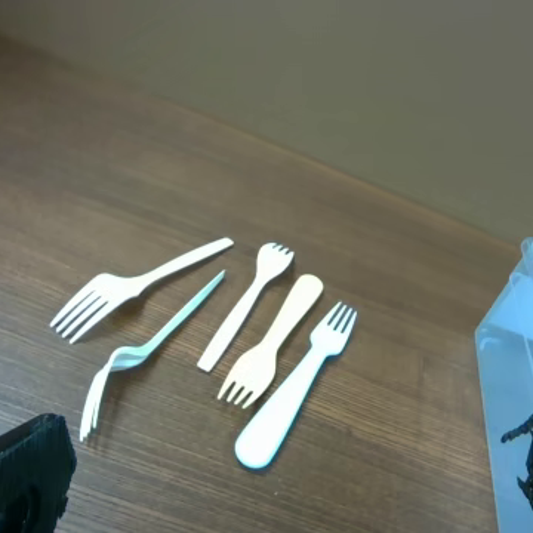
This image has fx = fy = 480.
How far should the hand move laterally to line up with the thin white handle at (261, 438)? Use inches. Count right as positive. -0.9
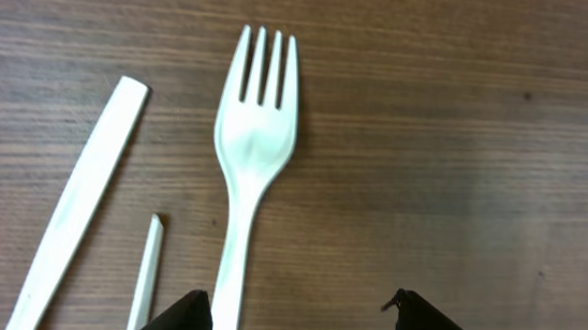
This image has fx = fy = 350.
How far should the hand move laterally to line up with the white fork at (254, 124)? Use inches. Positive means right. -0.7
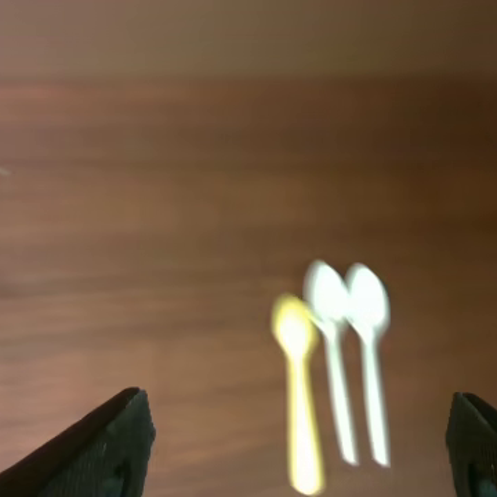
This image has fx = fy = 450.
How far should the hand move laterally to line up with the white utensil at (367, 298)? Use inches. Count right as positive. 2.4
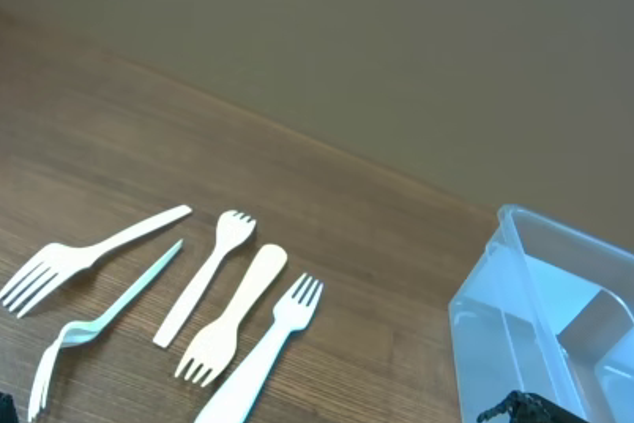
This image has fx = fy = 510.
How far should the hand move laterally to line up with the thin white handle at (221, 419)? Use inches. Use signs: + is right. -0.9
